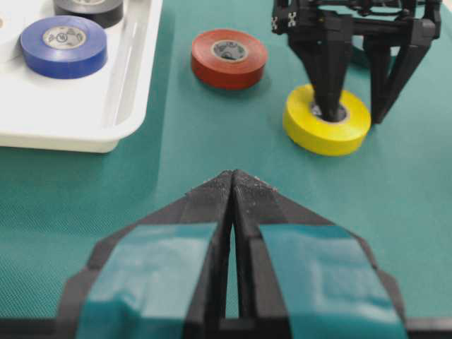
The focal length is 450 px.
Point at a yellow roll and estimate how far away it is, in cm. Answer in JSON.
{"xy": [311, 130], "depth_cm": 37.7}
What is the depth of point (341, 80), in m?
0.358
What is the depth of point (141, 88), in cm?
35.6
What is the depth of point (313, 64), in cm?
37.2
